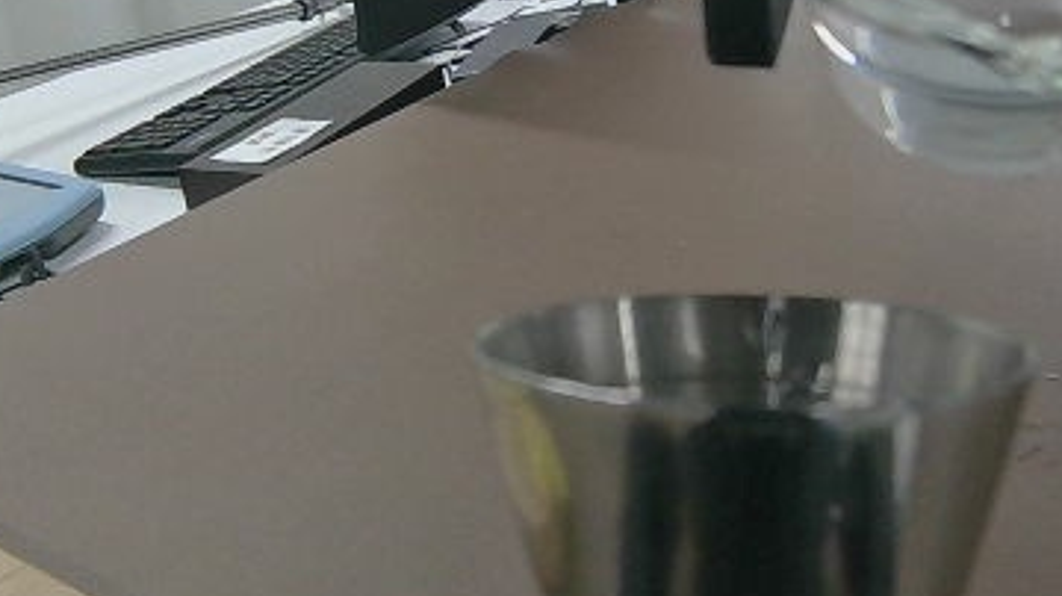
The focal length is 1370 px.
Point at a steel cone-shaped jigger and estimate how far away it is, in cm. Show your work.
Position in the image: (750, 479)
Edge pixels: (532, 551), (972, 551)
Size in the image = 972 - 532 = 440 px
True size ≈ 3.5 cm
Distance = focal length * true size / size in the image = 1370 * 3.5 / 440 = 10.9 cm
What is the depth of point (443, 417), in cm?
53.7
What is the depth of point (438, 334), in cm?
60.4
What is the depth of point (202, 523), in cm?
49.0
